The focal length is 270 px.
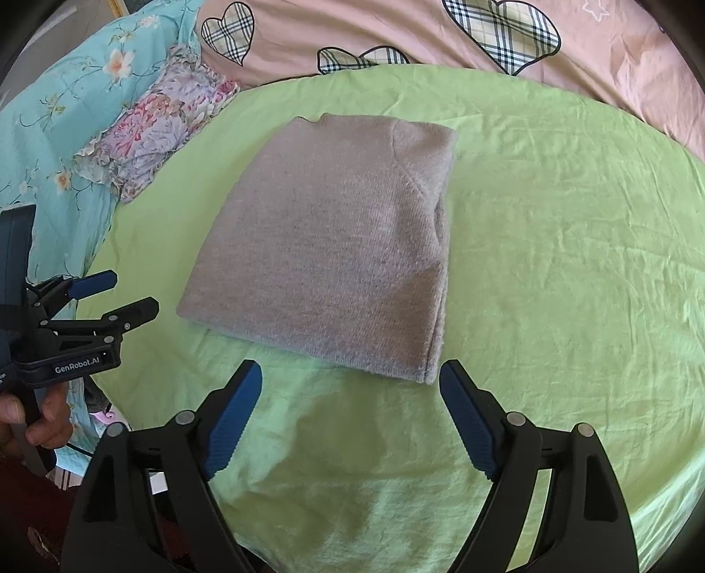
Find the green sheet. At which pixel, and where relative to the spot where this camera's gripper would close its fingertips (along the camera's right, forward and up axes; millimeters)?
(550, 264), offset (169, 55, 59)

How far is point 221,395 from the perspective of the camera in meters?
0.084

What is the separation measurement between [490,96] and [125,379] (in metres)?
0.655

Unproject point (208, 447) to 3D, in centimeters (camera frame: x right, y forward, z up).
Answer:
(-4.1, 6.2, -4.6)

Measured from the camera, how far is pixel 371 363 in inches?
6.64

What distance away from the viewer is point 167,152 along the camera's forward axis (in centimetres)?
50.9

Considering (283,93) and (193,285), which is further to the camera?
(283,93)

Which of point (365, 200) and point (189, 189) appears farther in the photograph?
point (189, 189)

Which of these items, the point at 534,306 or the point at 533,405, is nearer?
the point at 533,405

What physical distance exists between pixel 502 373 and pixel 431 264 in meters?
0.090

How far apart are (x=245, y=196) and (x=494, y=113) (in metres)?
0.357

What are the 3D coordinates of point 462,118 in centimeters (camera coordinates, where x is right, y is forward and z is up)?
(15.9, 30.5, 24.3)

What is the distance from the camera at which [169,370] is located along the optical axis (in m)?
0.230

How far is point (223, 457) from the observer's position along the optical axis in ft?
0.224

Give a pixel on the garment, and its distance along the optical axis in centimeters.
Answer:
(339,246), 20.6 centimeters

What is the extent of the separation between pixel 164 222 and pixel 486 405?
492 millimetres

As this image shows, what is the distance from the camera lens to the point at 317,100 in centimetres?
40.9

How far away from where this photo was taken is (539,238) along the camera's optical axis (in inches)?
7.90

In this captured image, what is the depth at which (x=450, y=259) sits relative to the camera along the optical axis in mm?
218
